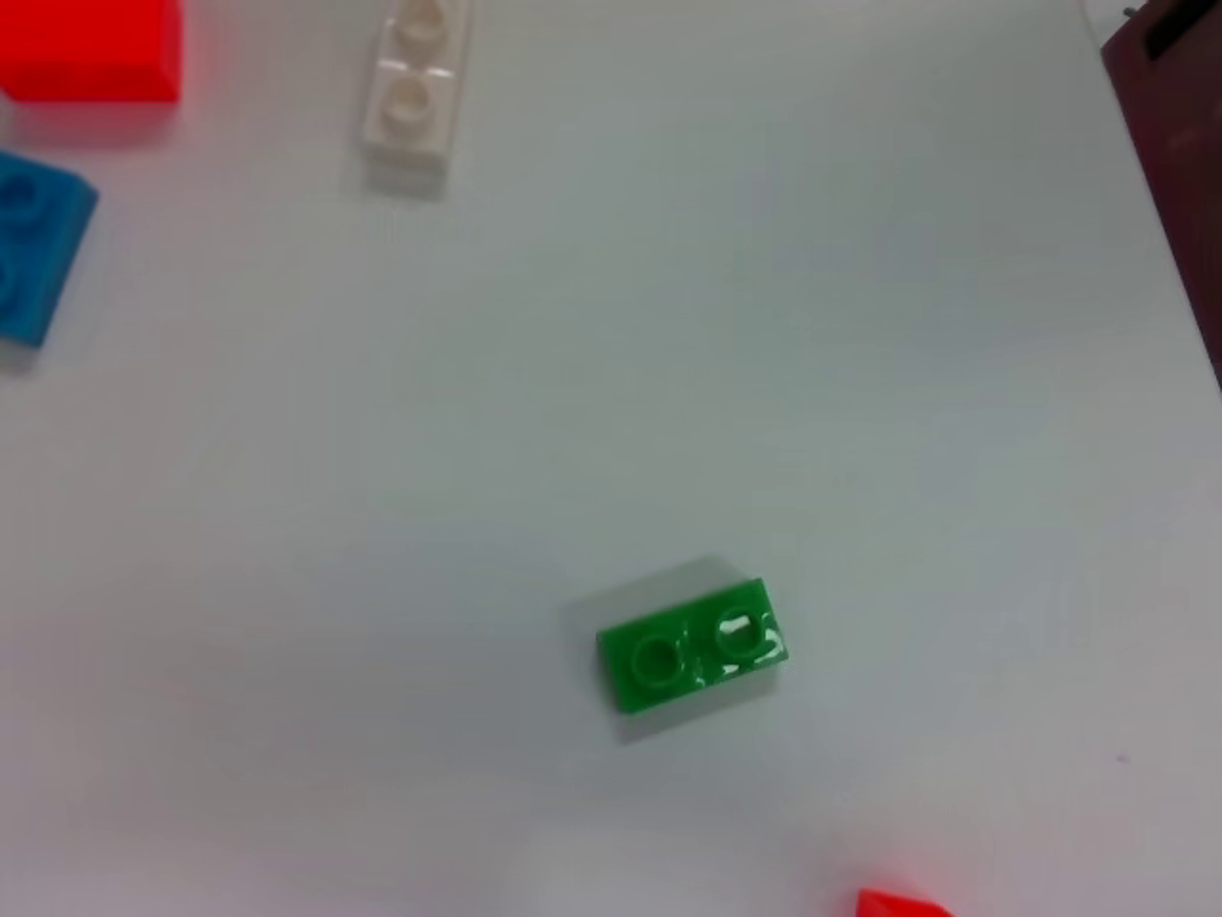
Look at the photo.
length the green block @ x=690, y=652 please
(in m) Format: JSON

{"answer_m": 0.03}

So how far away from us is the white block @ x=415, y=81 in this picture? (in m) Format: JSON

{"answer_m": 0.22}

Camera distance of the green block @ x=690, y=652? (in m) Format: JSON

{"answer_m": 0.21}

